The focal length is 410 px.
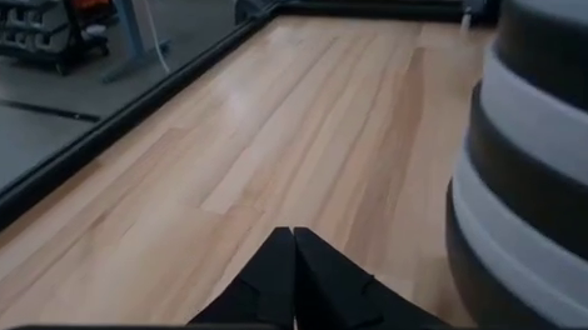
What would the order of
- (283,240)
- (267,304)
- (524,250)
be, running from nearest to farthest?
(267,304), (283,240), (524,250)

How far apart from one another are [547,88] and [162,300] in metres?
0.219

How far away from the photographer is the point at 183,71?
50.6cm

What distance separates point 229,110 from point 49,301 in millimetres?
265

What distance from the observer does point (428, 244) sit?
0.903ft

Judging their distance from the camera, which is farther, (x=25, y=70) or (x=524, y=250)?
(x=25, y=70)

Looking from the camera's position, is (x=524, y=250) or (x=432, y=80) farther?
(x=432, y=80)

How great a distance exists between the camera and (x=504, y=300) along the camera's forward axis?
154 millimetres

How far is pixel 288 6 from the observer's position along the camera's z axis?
772 mm

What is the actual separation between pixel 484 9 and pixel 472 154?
22.77 inches

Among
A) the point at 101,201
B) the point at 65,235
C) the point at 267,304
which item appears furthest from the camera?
the point at 101,201

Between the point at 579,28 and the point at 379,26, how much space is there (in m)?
0.584

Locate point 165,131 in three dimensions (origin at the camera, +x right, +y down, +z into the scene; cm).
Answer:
(-13.2, -3.4, 40.8)

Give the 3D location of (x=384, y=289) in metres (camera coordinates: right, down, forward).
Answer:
(0.016, 0.022, 0.071)

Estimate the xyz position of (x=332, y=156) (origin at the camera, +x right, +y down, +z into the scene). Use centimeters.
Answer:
(3.2, -0.7, 36.1)

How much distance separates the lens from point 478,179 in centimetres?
16.3

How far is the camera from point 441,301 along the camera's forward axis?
0.238 metres

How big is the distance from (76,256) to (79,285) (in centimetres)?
2.7

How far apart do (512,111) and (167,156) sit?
297mm

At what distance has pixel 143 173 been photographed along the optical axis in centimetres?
34.8

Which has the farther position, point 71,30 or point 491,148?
point 71,30

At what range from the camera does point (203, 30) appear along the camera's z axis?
3.756m

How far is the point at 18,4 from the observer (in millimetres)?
2908
